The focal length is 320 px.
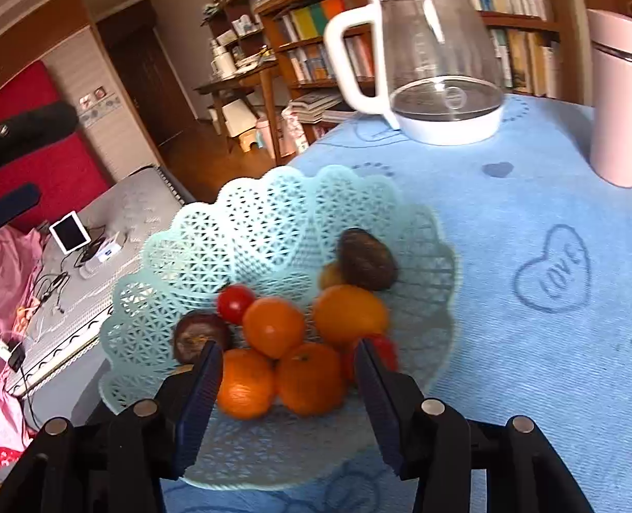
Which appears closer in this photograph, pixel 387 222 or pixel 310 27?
pixel 387 222

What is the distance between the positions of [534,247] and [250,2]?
259.9 cm

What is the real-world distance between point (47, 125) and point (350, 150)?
309 mm

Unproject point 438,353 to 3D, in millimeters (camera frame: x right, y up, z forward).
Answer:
(51, -39, 121)

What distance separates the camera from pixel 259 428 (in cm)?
14.8

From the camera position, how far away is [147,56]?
406.0 centimetres

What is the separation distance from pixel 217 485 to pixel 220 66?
2411mm

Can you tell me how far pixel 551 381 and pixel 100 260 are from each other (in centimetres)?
144.0

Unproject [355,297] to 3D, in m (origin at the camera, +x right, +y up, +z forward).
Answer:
(0.021, -0.022, 0.166)

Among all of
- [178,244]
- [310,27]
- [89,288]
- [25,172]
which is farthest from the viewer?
[25,172]

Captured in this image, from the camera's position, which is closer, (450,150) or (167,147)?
(450,150)

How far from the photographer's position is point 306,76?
1698mm

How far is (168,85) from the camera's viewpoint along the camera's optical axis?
4528mm

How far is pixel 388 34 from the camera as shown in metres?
0.273

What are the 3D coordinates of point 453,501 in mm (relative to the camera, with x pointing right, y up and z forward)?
(29, -48, 45)

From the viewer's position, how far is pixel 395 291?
0.606 feet

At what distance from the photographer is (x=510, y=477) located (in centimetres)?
5.0

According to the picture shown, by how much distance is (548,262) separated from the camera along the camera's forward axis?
0.175 meters

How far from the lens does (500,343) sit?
15.3 centimetres

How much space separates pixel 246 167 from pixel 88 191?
1.746 meters

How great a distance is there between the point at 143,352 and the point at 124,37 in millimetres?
5800

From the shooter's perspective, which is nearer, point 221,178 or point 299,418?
point 299,418

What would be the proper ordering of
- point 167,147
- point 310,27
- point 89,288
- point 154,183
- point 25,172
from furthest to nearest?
point 167,147
point 25,172
point 154,183
point 310,27
point 89,288
